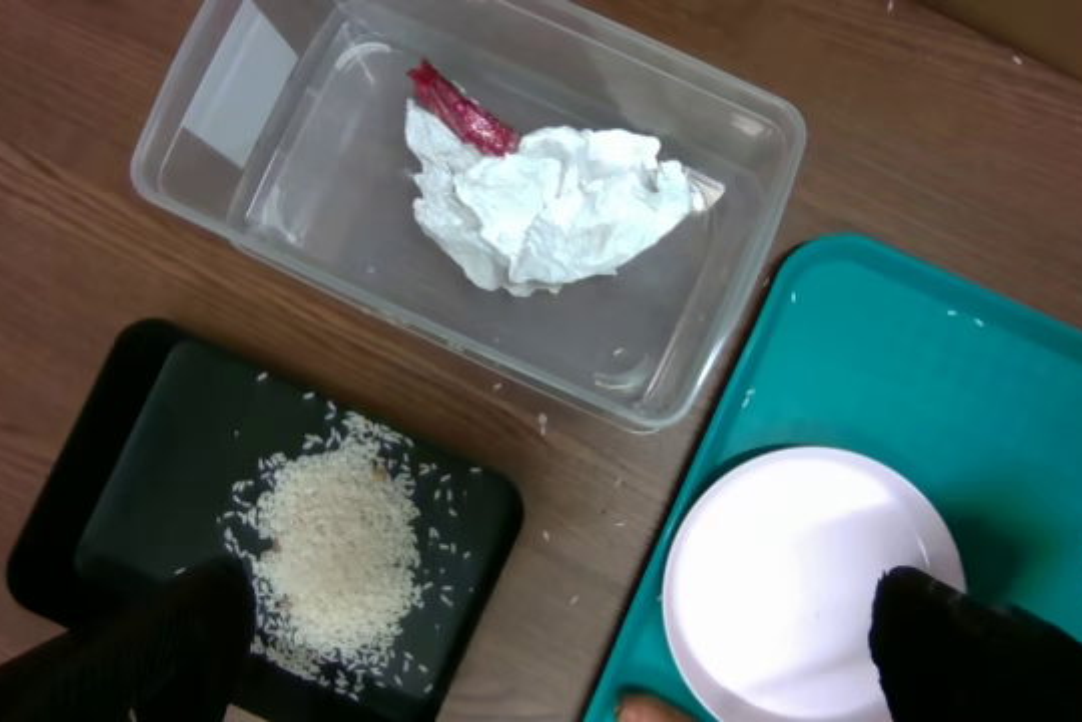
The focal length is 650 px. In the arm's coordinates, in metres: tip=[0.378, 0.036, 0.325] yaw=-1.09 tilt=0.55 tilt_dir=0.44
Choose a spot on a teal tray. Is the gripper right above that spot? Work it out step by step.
Teal tray: at (908, 370)
Going straight down, the gripper lands at: (548, 459)
Offset right in the image ≈ 0.236 m
Offset up in the image ≈ 0.062 m
Image right, in the arm's axes = (cos(yaw), sin(yaw)) = (cos(-1.09), sin(-1.09)) = (0.462, -0.887)
Image up, in the arm's axes = (-sin(yaw), cos(yaw)) = (0.887, 0.462)
Move = offset right × image right + offset up × image up = 0.236 × (0.462, -0.887) + 0.062 × (0.887, 0.462) = (0.164, -0.181) m
New position = tip + move = (0.378, 0.036) + (0.164, -0.181) = (0.542, -0.145) m
Length of the move = √(0.164² + (-0.181)²) = 0.244 m
Lined up (within 0.02 m)? 0.244 ≥ 0.02, so no
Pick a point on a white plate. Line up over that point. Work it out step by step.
White plate: at (814, 518)
Going straight down, the gripper lands at: (548, 459)
Offset right in the image ≈ 0.172 m
Offset up in the image ≈ -0.034 m
Image right, in the arm's axes = (cos(yaw), sin(yaw)) = (cos(-1.09), sin(-1.09)) = (0.462, -0.887)
Image up, in the arm's axes = (-sin(yaw), cos(yaw)) = (0.887, 0.462)
Move = offset right × image right + offset up × image up = 0.172 × (0.462, -0.887) + (-0.034) × (0.887, 0.462) = (0.049, -0.168) m
New position = tip + move = (0.378, 0.036) + (0.049, -0.168) = (0.427, -0.132) m
Length of the move = √(0.049² + (-0.168)²) = 0.175 m
Lined up before moving (within 0.02 m)? 0.175 ≥ 0.02, so no
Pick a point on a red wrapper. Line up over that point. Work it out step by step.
Red wrapper: at (475, 127)
Going straight down, the gripper lands at: (548, 459)
Offset right in the image ≈ -0.047 m
Offset up in the image ≈ 0.200 m
Image right, in the arm's axes = (cos(yaw), sin(yaw)) = (cos(-1.09), sin(-1.09)) = (0.462, -0.887)
Image up, in the arm's axes = (-sin(yaw), cos(yaw)) = (0.887, 0.462)
Move = offset right × image right + offset up × image up = -0.047 × (0.462, -0.887) + 0.200 × (0.887, 0.462) = (0.156, 0.134) m
New position = tip + move = (0.378, 0.036) + (0.156, 0.134) = (0.534, 0.170) m
Length of the move = √(0.156² + 0.134²) = 0.206 m
Lined up before moving (within 0.02 m)? 0.206 ≥ 0.02, so no
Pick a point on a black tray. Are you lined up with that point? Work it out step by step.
Black tray: at (187, 412)
Going straight down, the gripper lands at: (548, 459)
Offset right in the image ≈ -0.236 m
Offset up in the image ≈ 0.027 m
Image right, in the arm's axes = (cos(yaw), sin(yaw)) = (cos(-1.09), sin(-1.09)) = (0.462, -0.887)
Image up, in the arm's axes = (-sin(yaw), cos(yaw)) = (0.887, 0.462)
Move = offset right × image right + offset up × image up = -0.236 × (0.462, -0.887) + 0.027 × (0.887, 0.462) = (-0.085, 0.222) m
New position = tip + move = (0.378, 0.036) + (-0.085, 0.222) = (0.293, 0.258) m
Length of the move = √((-0.085)² + 0.222²) = 0.238 m
Lined up (within 0.02 m)? 0.238 ≥ 0.02, so no
